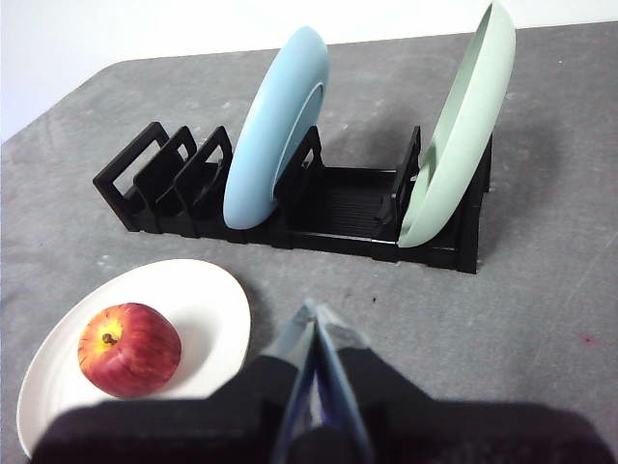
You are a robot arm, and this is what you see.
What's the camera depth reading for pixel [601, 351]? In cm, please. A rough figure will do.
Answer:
30
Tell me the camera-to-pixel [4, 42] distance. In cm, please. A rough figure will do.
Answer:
103
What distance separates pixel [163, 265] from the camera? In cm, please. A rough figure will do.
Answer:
43
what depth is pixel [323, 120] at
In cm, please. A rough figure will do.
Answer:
61
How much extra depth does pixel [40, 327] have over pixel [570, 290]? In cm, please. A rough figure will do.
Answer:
11
